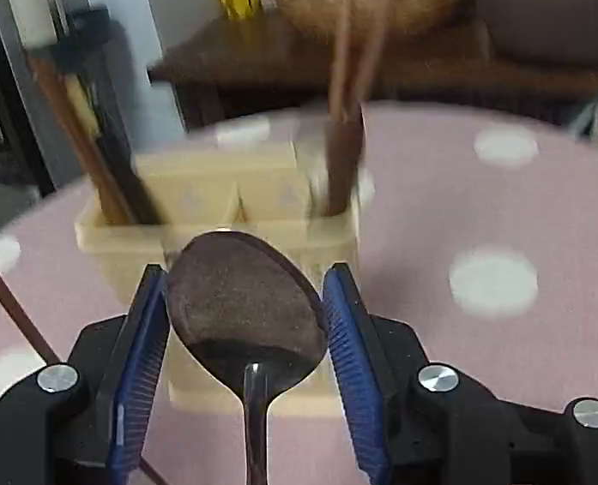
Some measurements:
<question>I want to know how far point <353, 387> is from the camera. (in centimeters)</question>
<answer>About 9.7cm.</answer>
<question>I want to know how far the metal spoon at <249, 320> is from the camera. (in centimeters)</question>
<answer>About 11.9cm.</answer>
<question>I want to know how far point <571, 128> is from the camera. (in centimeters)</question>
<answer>About 72.3cm.</answer>
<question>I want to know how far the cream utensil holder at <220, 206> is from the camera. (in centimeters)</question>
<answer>About 31.0cm.</answer>
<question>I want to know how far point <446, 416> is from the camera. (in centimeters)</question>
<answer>About 7.9cm.</answer>
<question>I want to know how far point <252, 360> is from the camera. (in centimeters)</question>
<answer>About 12.0cm.</answer>
